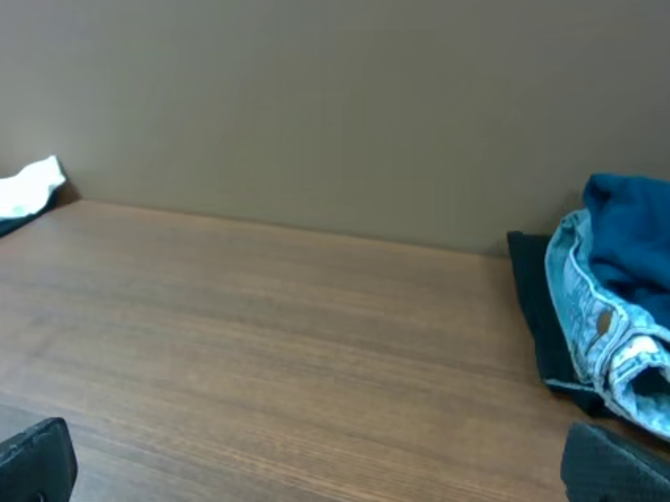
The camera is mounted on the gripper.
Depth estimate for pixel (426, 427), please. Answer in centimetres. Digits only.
35.4
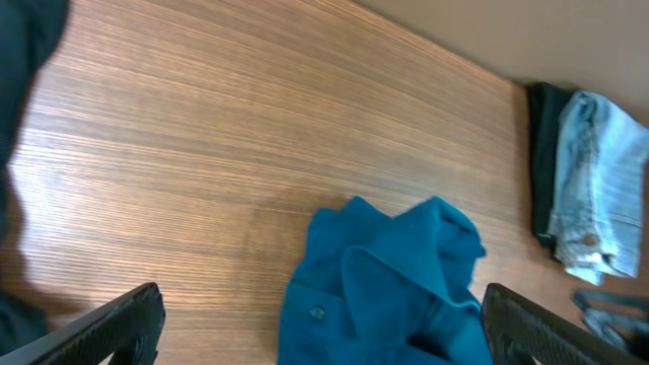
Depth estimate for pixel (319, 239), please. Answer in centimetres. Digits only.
32.5
